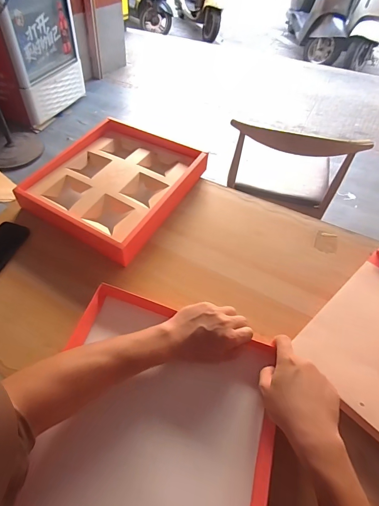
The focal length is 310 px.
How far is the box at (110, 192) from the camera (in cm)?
73.9
